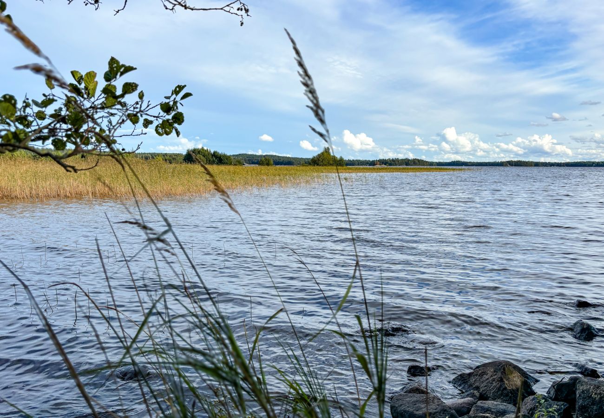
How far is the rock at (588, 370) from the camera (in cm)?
425.8
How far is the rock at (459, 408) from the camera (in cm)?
358.8
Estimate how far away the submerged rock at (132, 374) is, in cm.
413.3
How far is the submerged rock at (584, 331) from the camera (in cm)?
525.4
